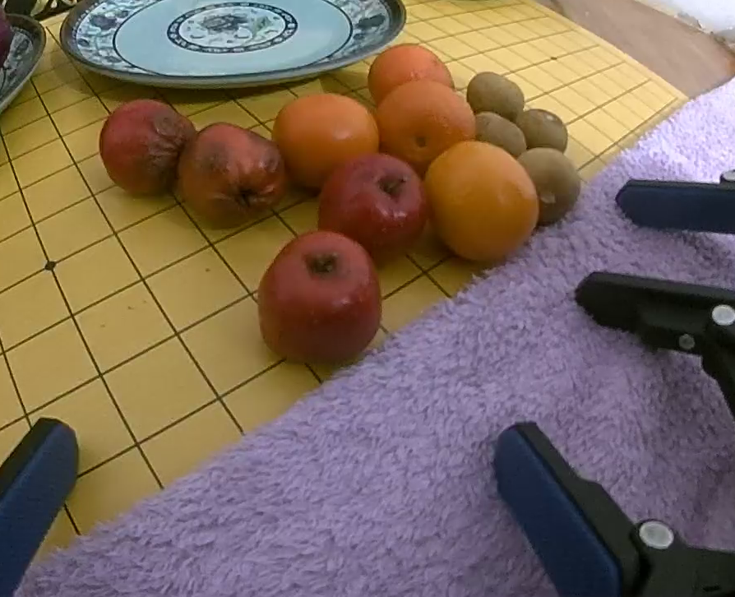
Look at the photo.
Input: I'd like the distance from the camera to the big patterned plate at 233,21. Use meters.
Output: It's 0.231 meters away.
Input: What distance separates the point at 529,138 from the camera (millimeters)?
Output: 179 millimeters.
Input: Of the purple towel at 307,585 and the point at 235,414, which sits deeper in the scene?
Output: The point at 235,414 is further.
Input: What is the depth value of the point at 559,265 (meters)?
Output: I'd say 0.154 meters.
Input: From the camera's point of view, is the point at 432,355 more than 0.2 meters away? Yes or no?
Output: No.
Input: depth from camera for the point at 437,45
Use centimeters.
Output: Approximately 25.0 centimeters.
